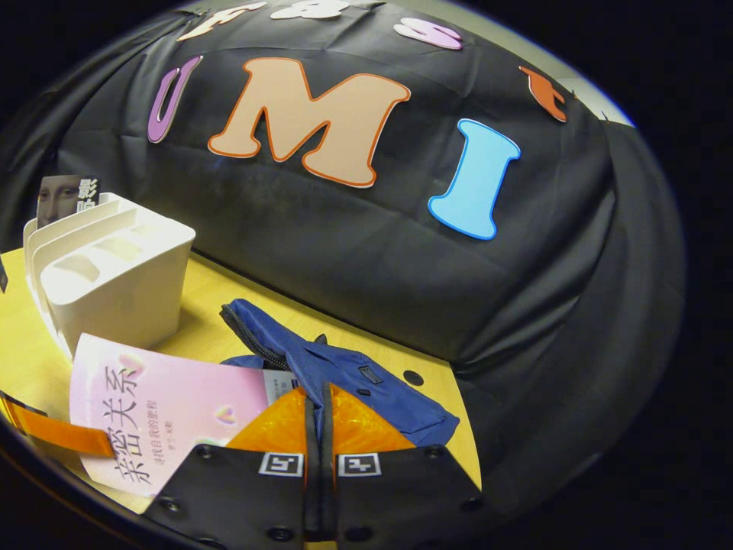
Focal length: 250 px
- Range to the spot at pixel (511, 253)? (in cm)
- 46.8 cm
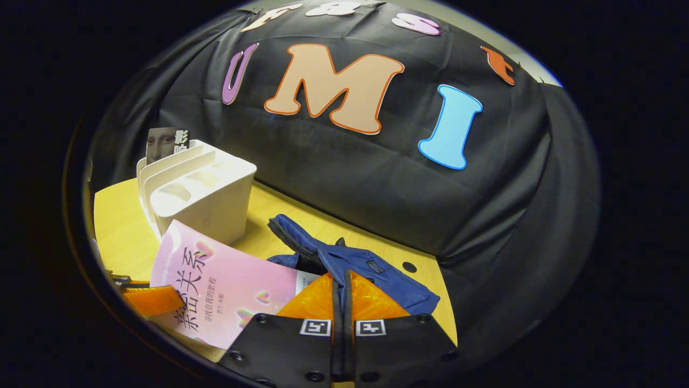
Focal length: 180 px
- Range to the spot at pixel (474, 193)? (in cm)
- 42.4 cm
